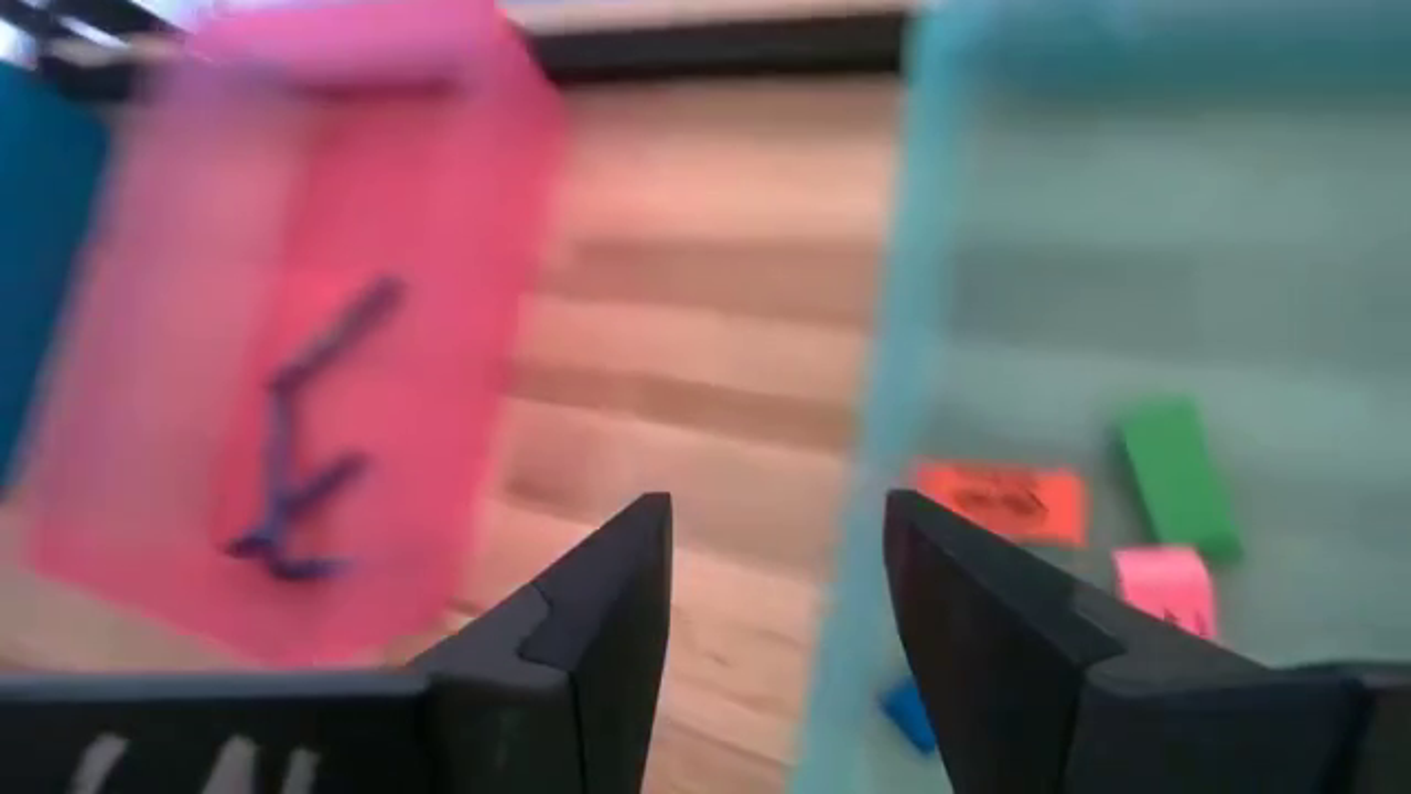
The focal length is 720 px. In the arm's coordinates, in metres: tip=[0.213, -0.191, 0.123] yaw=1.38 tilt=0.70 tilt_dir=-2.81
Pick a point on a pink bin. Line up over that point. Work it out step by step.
Pink bin: pixel (340, 155)
Going straight down, the gripper lands at: (918, 547)
Error right in the picture ≈ -0.275 m
Error up in the picture ≈ 0.200 m
Picture right, in the arm's axes = (cos(yaw), sin(yaw)) = (cos(1.38), sin(1.38)) = (0.190, 0.982)
Picture up, in the arm's axes = (-sin(yaw), cos(yaw)) = (-0.982, 0.190)
Move = error right × picture right + error up × picture up = -0.275 × (0.190, 0.982) + 0.200 × (-0.982, 0.190) = (-0.249, -0.232) m
Target = tip + move = (0.213, -0.191) + (-0.249, -0.232) = (-0.036, -0.423) m
Length of the move = √((-0.249)² + (-0.232)²) = 0.340 m
Lined up to begin with (within 0.02 m)? 0.340 ≥ 0.02, so no
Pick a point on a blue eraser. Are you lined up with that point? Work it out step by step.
Blue eraser: pixel (898, 706)
Going straight down, the gripper lands at: (918, 547)
Error right in the picture ≈ -0.009 m
Error up in the picture ≈ -0.050 m
Picture right, in the arm's axes = (cos(yaw), sin(yaw)) = (cos(1.38), sin(1.38)) = (0.190, 0.982)
Picture up, in the arm's axes = (-sin(yaw), cos(yaw)) = (-0.982, 0.190)
Move = error right × picture right + error up × picture up = -0.009 × (0.190, 0.982) + (-0.050) × (-0.982, 0.190) = (0.047, -0.018) m
Target = tip + move = (0.213, -0.191) + (0.047, -0.018) = (0.260, -0.209) m
Length of the move = √(0.047² + (-0.018)²) = 0.050 m
Lined up (within 0.02 m)? 0.050 ≥ 0.02, so no
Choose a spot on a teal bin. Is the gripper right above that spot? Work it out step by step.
Teal bin: pixel (1154, 230)
Going straight down, the gripper lands at: (918, 547)
Error right in the picture ≈ 0.079 m
Error up in the picture ≈ 0.097 m
Picture right, in the arm's axes = (cos(yaw), sin(yaw)) = (cos(1.38), sin(1.38)) = (0.190, 0.982)
Picture up, in the arm's axes = (-sin(yaw), cos(yaw)) = (-0.982, 0.190)
Move = error right × picture right + error up × picture up = 0.079 × (0.190, 0.982) + 0.097 × (-0.982, 0.190) = (-0.080, 0.096) m
Target = tip + move = (0.213, -0.191) + (-0.080, 0.096) = (0.133, -0.095) m
Length of the move = √((-0.080)² + 0.096²) = 0.125 m
Lined up (within 0.02 m)? 0.125 ≥ 0.02, so no
